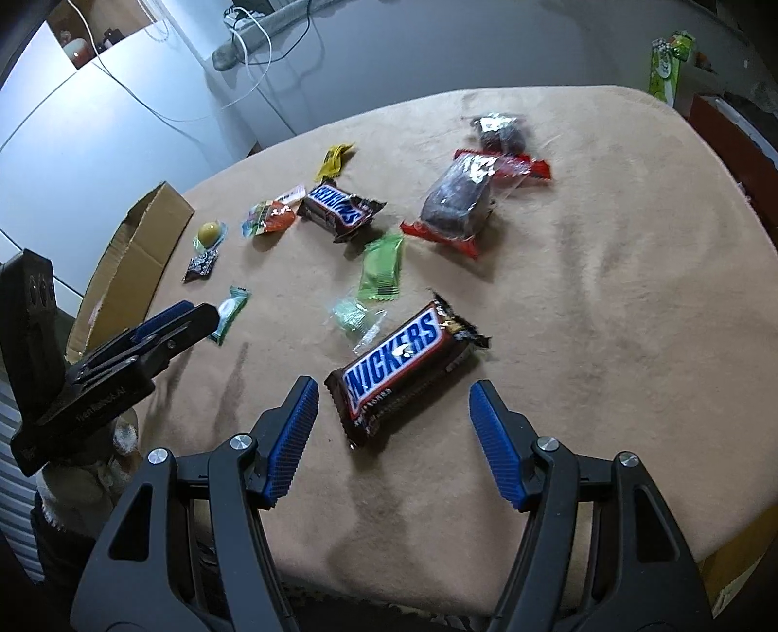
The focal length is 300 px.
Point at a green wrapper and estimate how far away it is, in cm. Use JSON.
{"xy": [379, 284], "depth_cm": 16.9}
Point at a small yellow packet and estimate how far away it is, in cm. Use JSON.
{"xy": [333, 161], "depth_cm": 23.6}
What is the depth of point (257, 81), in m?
0.536
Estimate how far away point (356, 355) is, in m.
0.154
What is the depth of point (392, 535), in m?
0.106
